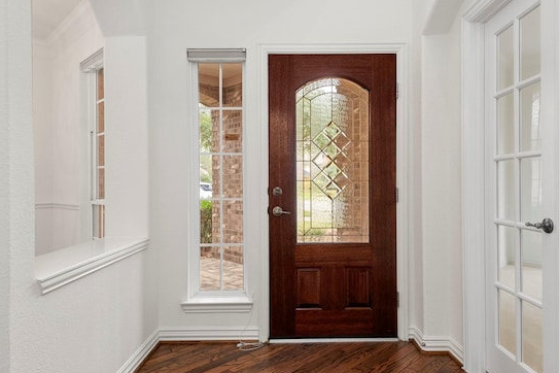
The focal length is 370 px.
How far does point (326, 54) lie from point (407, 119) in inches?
28.6

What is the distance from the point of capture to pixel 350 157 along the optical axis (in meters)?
2.64

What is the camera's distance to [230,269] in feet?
9.14

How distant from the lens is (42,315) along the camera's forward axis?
146cm

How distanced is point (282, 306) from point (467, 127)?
1.69 metres

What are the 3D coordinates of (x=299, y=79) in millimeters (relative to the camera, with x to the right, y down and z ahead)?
(141, -756, 2614)

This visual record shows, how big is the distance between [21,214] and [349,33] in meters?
2.21

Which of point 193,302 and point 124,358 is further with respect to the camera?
point 193,302

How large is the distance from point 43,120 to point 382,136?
336 cm

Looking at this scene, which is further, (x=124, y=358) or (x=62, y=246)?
(x=62, y=246)

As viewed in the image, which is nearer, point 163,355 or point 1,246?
point 1,246

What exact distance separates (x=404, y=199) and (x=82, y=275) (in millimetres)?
1995

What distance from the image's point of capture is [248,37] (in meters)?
2.61

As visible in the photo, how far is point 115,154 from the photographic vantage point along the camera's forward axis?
2431 millimetres

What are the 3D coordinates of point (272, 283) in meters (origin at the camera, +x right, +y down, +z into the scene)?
(-0.05, 0.69, 2.63)

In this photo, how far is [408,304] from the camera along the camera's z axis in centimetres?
258

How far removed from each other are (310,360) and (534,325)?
1.27 metres

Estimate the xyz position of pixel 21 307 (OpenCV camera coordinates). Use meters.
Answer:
(-0.91, 0.42, 1.34)

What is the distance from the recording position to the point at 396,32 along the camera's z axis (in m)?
2.58

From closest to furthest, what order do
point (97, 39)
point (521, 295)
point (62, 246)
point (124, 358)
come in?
point (521, 295), point (124, 358), point (97, 39), point (62, 246)

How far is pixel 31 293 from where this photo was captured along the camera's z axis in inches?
54.9

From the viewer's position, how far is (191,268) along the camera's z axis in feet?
8.93

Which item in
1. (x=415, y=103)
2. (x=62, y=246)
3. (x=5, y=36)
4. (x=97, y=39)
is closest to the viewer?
(x=5, y=36)
